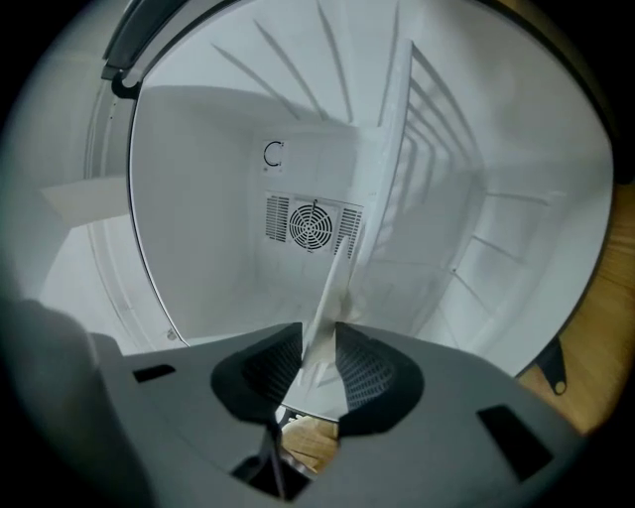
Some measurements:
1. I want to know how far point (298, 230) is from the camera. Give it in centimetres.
27.2 cm
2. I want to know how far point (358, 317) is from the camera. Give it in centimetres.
29.8 cm
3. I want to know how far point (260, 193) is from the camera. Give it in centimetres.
27.0 cm
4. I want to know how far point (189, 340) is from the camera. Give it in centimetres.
18.7 cm
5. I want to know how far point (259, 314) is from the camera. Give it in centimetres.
27.8 cm
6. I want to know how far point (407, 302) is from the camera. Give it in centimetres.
26.4 cm
